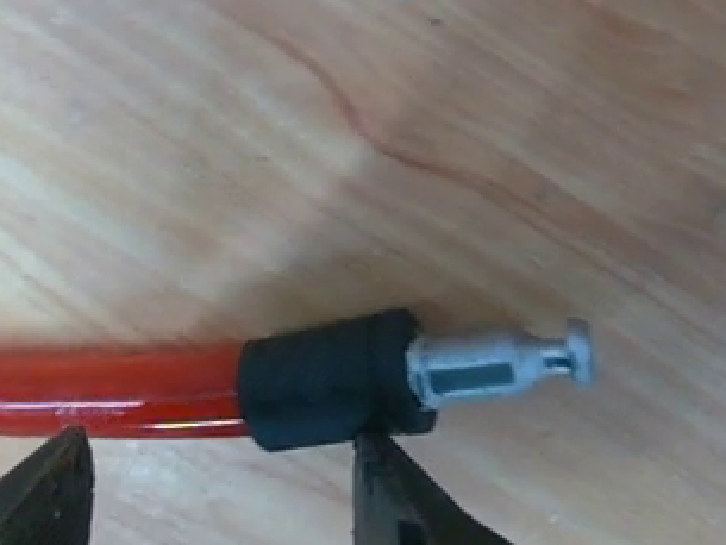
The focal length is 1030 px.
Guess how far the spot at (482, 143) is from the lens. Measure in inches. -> Close to 5.2 inches.
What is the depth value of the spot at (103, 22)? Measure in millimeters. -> It's roughly 131 millimeters from the lens.
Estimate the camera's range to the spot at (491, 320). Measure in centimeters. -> That's 14.7 centimeters.
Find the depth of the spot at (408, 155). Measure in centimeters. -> It's roughly 13.4 centimeters from the lens.
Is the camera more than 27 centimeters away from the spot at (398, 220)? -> No.
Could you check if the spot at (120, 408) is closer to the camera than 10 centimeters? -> No.
